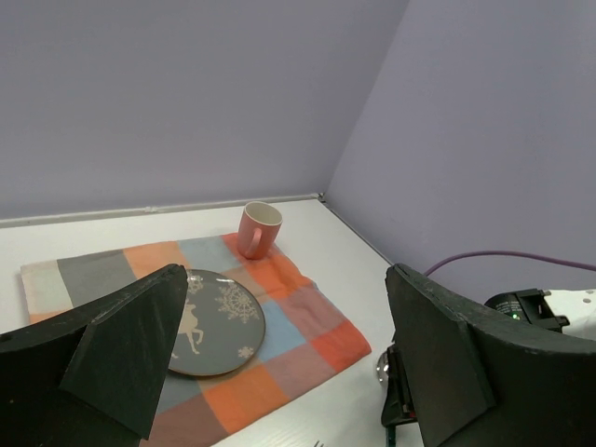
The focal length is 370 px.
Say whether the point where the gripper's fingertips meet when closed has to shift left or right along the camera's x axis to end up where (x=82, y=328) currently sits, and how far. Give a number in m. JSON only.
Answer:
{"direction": "left", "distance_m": 0.044}

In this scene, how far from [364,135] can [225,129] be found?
0.415m

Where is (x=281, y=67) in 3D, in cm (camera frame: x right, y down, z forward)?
(-4.1, -34.9, 78.5)

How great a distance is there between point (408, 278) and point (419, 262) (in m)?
0.874

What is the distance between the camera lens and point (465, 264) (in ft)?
2.831

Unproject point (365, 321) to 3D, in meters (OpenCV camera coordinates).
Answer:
(0.131, 0.187, 0.731)

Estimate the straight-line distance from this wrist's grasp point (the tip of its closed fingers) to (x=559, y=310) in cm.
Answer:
37.8

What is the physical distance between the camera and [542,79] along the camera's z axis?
0.698m

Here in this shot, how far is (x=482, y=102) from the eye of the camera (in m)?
0.785

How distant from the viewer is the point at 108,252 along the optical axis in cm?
63.8

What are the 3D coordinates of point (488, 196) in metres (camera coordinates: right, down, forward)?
(0.416, -0.073, 0.802)

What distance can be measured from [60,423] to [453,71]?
3.070 ft

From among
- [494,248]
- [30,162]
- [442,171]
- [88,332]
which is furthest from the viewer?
[442,171]

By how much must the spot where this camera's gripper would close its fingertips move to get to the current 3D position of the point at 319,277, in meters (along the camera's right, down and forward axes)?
(0.048, 0.089, 0.647)

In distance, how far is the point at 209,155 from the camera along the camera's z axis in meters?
0.817

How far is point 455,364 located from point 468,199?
0.832 metres

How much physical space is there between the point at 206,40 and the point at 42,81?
0.897 ft

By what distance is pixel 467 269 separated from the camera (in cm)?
85.9

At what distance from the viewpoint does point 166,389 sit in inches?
18.96

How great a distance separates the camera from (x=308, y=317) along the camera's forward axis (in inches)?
26.89

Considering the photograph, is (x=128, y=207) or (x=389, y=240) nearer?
(x=128, y=207)

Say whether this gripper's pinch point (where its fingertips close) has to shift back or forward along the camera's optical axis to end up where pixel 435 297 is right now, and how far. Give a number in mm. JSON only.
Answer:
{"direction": "back", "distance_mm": 47}

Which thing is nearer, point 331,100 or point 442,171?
point 442,171

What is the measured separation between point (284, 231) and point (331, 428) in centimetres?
47.8

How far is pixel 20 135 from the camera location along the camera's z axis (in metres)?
0.579

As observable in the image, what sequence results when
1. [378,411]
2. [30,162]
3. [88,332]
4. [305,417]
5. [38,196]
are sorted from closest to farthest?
[88,332] < [305,417] < [378,411] < [30,162] < [38,196]

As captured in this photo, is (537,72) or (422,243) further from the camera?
(422,243)
